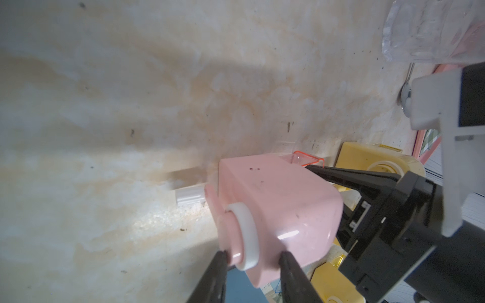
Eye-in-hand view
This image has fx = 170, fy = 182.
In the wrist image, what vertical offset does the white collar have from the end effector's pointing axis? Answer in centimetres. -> 1.6 centimeters up
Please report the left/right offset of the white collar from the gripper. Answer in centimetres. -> 0.1 centimeters to the left
